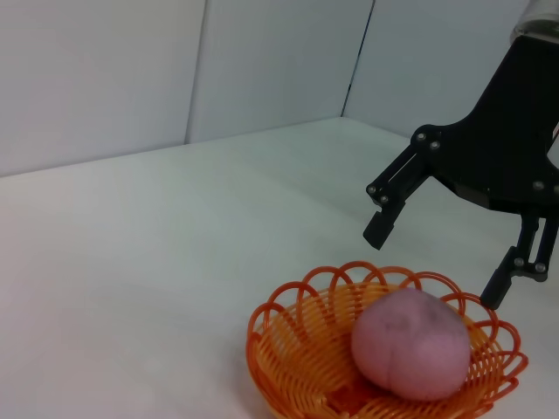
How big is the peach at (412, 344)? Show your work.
Physical size ≈ 5.5 cm
Opposite edges: (390, 391), (435, 297)
Size in the image = √((435 - 390)² + (391 - 297)²) = 104 px
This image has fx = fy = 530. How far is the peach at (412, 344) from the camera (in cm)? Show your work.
Distance from the camera = focal length × physical size / size in the image = 530 × 5.5 / 104 = 28.0 cm
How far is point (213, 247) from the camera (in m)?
0.41
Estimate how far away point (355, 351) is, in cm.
29.1
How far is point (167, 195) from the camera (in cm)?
47.0
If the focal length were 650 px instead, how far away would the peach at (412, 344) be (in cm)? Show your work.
Distance from the camera = focal length × physical size / size in the image = 650 × 5.5 / 104 = 34.4 cm
